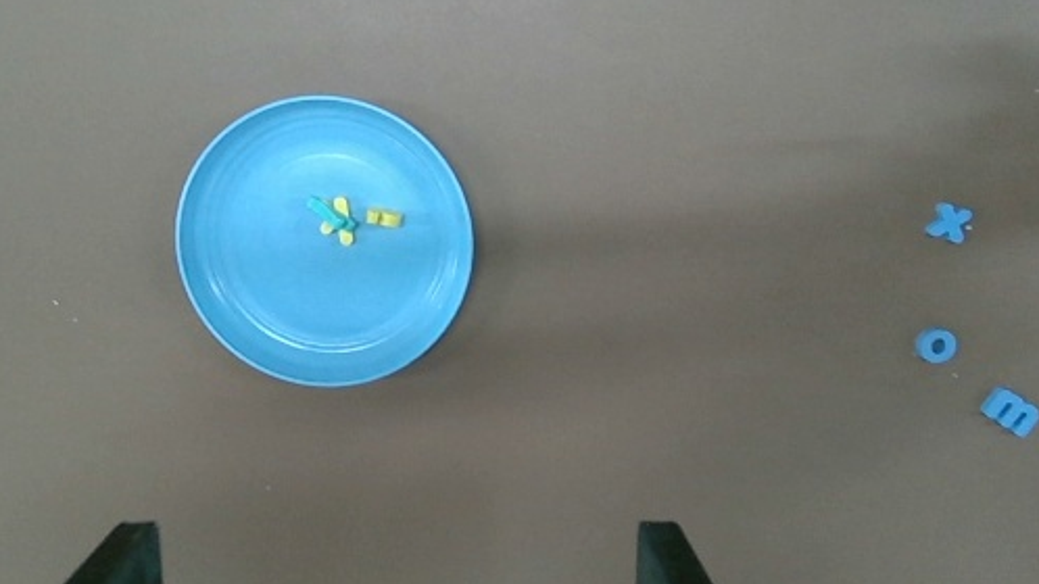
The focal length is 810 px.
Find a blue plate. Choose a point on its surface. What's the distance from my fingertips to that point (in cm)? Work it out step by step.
Where the fingertips would meet: at (402, 540), depth ≈ 16.4 cm
Blue plate: at (313, 309), depth ≈ 56.2 cm
Ahead = object depth - fingertip depth = 56.2 - 16.4 = 39.8 cm
Right of the fingertips ≈ -8.6 cm
Down from the fingertips ≈ -1.0 cm
Total distance = √(ahead² + right² + down²) = √(39.8² + (-8.6)² + (-1.0)²) = 40.7 cm
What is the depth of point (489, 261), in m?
0.56
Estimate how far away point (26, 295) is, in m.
0.57
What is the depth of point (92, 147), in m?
0.55
